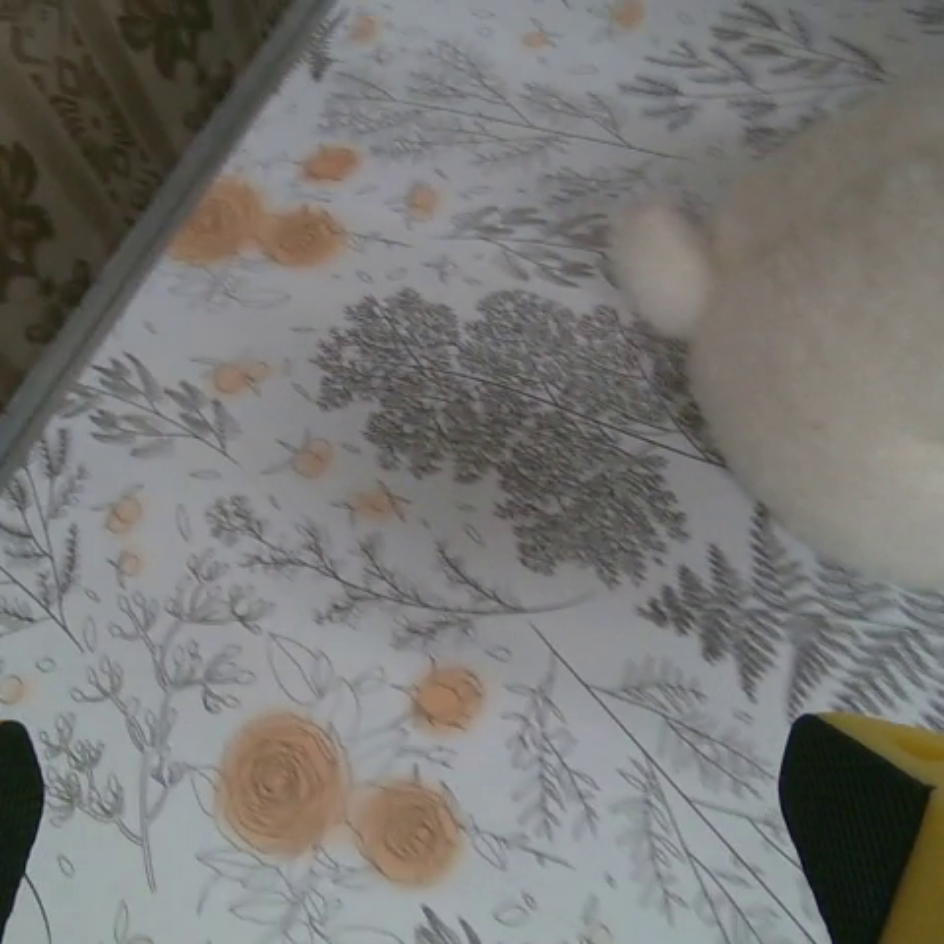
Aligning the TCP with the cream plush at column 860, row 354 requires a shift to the right.
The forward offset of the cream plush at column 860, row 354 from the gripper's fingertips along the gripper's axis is 4.0in.
